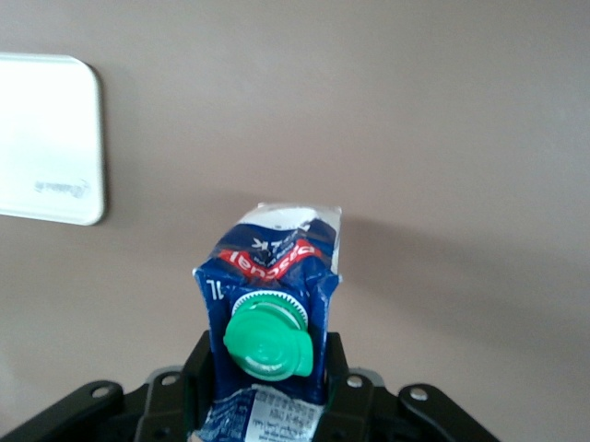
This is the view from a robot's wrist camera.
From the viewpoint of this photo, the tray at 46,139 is 50 cm away.
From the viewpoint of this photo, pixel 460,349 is 45 cm away.
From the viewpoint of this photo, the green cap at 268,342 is 13 cm away.
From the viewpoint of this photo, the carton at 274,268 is 14 cm away.
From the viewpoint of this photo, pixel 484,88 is 38 cm away.
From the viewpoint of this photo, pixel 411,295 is 45 cm away.
